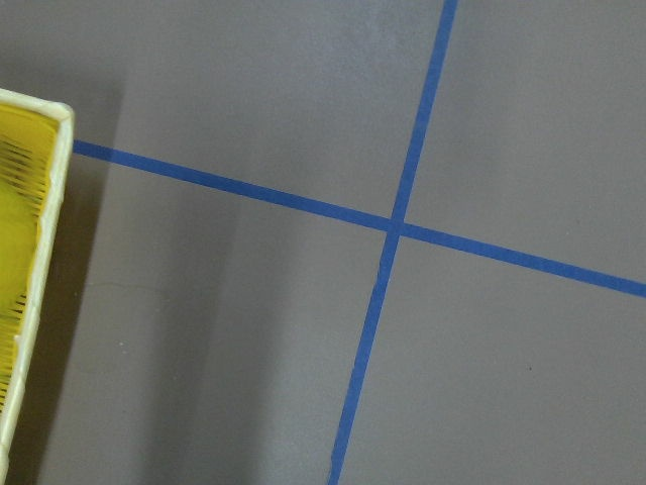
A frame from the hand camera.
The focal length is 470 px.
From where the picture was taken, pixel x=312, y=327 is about 358 millimetres away.
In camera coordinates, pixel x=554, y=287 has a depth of 361 millimetres.
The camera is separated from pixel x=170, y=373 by 355 millimetres.
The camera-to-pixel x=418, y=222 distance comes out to 359 millimetres.
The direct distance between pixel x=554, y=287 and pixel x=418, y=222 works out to 117 millimetres.
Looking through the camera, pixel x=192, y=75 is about 355 millimetres away.
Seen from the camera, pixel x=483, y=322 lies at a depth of 360 millimetres.
